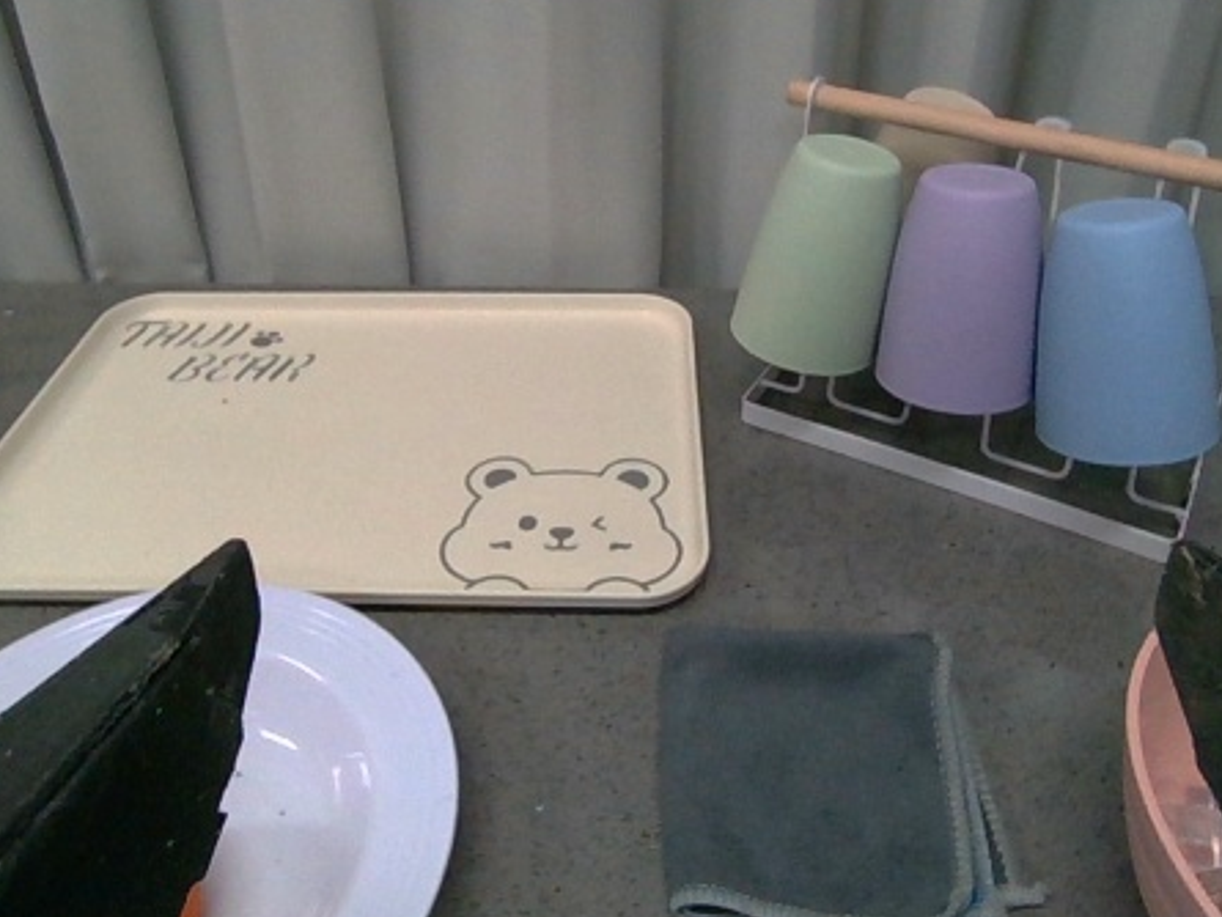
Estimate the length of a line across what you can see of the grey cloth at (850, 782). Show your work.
Physical size ≈ 12.1 cm
Opposite edges: (660, 782), (984, 782)
Size in pixels = 984 − 660 = 324 px
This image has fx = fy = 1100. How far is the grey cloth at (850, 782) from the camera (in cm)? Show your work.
Depth = focal length × physical size ÷ size in pixels = 1100 × 12.1 ÷ 324 = 41.1 cm
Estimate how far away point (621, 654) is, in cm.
47.6
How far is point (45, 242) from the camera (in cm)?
76.6
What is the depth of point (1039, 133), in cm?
52.9
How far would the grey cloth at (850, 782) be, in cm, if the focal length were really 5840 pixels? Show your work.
Depth = focal length × physical size ÷ size in pixels = 5840 × 12.1 ÷ 324 = 218.1 cm
